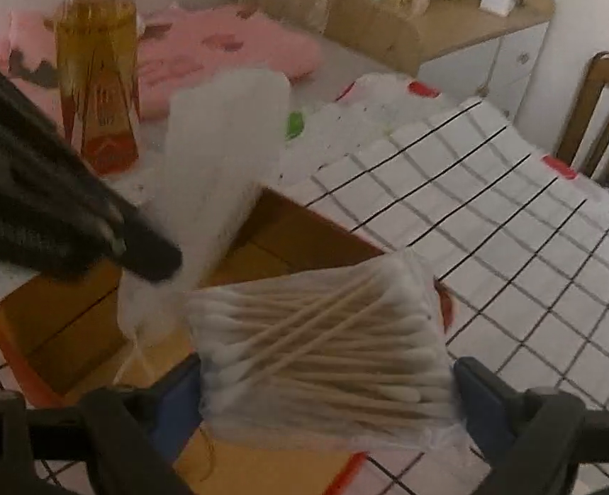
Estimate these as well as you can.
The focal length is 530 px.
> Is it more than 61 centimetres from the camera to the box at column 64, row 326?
No
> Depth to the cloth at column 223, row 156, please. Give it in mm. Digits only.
199
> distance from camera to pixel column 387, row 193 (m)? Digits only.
0.439
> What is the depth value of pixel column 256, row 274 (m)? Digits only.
0.356
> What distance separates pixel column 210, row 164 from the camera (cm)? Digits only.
19.9
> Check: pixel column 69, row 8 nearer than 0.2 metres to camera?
No
